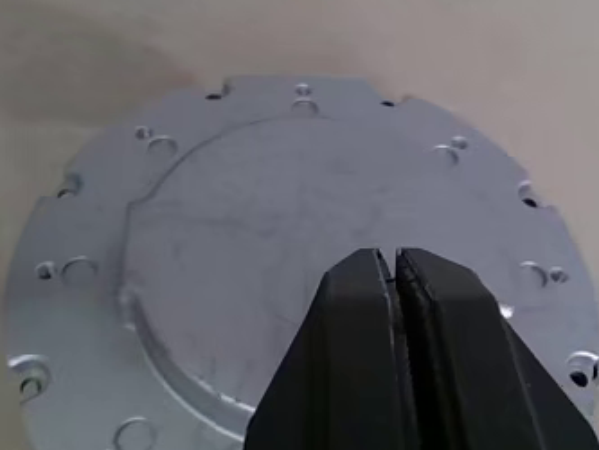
1. If I'm looking through this camera, how far away is the round flat silver metal lid at pixel (238, 269), in mm?
~112 mm
2. Depth to the surface at (220, 60), please. (Unit: mm)
~186 mm
3. What's the range from the camera to the surface at (526, 411), in mm?
~62 mm
4. How far is the round flat silver metal lid at pixel (238, 269) from the surface at (220, 60), in mm?
~90 mm
5. the surface at (506, 47) vs the surface at (387, 299), which is further away
the surface at (506, 47)
6. How far do you reckon the surface at (526, 411) is from the surface at (240, 170), in mm?
~73 mm
